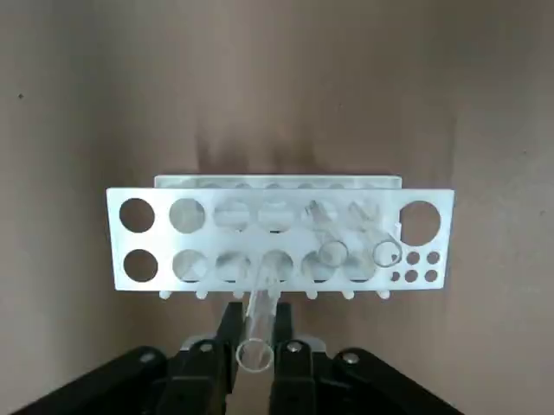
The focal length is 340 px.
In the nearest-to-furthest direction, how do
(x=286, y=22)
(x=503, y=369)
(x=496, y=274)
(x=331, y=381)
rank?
(x=331, y=381)
(x=286, y=22)
(x=496, y=274)
(x=503, y=369)

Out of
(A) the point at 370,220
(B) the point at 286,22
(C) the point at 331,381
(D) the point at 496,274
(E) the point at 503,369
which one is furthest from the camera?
(E) the point at 503,369

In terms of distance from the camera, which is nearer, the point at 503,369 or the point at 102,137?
the point at 102,137

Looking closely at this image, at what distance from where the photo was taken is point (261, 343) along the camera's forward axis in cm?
12.9

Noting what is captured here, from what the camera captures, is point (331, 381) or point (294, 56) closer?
point (331, 381)

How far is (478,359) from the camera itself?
34.8 centimetres

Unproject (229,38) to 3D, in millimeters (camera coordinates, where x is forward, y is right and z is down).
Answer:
(280, -41, -146)

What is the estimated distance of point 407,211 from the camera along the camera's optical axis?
315 millimetres

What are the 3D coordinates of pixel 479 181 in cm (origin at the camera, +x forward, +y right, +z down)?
(30.8, 18.6, -2.9)

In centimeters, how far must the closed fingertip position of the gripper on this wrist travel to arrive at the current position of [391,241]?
7.3

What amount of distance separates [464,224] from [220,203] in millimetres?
238

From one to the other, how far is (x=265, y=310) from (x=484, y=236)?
10.40 inches

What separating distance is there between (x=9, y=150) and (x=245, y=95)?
21.5 cm

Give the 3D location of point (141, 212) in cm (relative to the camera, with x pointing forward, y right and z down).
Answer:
(30.9, -12.6, 0.0)

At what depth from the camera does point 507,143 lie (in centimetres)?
30.2

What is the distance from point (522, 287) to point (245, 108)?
1.052 feet

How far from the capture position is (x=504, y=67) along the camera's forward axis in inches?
11.34

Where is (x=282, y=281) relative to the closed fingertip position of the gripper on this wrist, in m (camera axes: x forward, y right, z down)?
(0.066, 0.011, -0.005)

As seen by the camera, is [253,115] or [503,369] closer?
[253,115]

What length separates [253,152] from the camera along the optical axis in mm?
300

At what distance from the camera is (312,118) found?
0.295m

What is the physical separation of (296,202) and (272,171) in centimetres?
9.6

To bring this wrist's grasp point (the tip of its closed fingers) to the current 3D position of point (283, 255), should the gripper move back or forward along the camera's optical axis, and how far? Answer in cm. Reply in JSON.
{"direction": "forward", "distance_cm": 6.5}

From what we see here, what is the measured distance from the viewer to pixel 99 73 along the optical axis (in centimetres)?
28.4

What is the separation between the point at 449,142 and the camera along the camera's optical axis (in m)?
0.301

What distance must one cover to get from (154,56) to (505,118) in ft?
1.023

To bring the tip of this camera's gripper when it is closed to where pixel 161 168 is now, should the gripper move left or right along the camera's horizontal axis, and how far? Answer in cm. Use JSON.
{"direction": "left", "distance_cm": 9.7}
